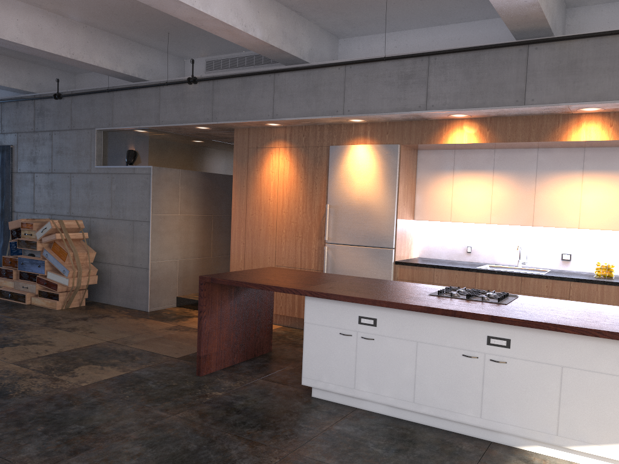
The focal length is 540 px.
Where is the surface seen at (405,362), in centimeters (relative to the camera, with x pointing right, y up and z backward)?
(57, -93, -416)

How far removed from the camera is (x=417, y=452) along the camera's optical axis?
3690 millimetres

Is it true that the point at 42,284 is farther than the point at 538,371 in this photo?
Yes

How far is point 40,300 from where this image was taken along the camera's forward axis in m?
7.96

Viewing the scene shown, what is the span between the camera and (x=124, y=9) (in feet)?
21.6

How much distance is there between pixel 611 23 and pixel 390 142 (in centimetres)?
265

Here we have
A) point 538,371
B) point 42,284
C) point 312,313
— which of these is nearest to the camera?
point 538,371

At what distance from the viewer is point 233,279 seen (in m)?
4.90

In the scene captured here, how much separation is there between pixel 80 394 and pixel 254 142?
4.11 meters

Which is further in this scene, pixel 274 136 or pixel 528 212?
pixel 274 136

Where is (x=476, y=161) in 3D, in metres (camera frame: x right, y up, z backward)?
(1.74, 1.00, -6.48)

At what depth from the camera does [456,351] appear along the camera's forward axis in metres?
3.96

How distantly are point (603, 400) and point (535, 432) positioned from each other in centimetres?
51

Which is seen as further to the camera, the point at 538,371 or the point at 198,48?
the point at 198,48

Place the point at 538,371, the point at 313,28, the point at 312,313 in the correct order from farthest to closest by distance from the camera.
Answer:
the point at 313,28, the point at 312,313, the point at 538,371

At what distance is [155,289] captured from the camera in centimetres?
800

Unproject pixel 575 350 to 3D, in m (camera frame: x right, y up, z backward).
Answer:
(1.62, -0.71, -3.56)

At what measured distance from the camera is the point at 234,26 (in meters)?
5.51

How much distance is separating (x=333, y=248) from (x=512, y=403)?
347 centimetres

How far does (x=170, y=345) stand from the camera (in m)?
6.14

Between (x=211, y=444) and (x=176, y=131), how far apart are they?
18.7 feet

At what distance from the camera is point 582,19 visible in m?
5.86

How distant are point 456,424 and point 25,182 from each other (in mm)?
8571
